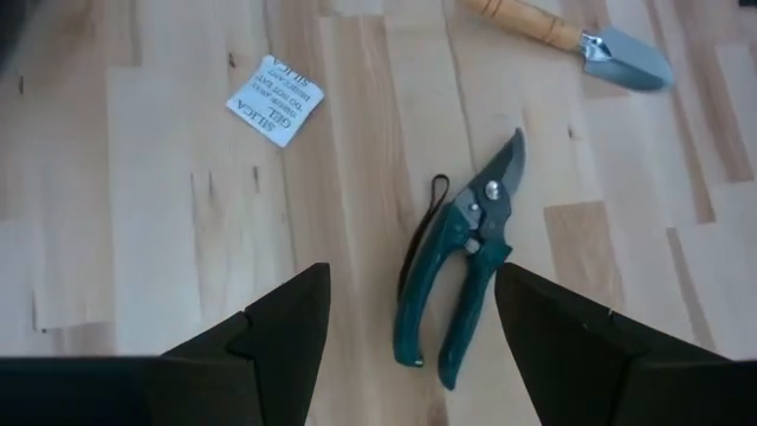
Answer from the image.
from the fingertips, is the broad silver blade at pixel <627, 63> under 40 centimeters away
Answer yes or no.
Yes.
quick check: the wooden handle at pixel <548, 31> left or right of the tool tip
Right.
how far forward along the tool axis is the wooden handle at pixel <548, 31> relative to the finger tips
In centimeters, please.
21.4 centimeters.
